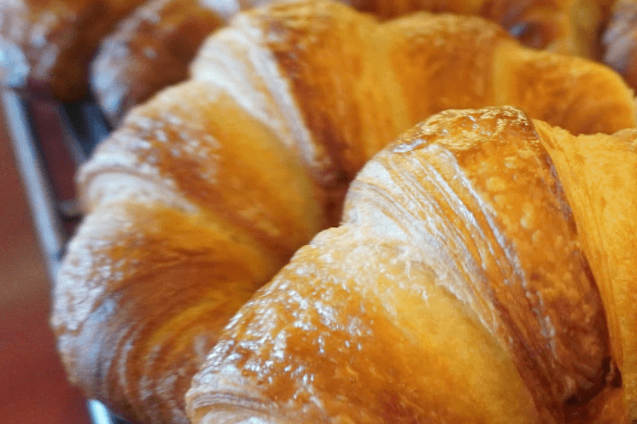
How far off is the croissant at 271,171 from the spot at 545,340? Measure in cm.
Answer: 8.0 cm
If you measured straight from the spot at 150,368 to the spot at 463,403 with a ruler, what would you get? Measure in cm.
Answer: 6.8 cm
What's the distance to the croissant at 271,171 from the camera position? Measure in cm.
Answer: 23.7 cm
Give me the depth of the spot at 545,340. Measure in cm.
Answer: 18.9 cm
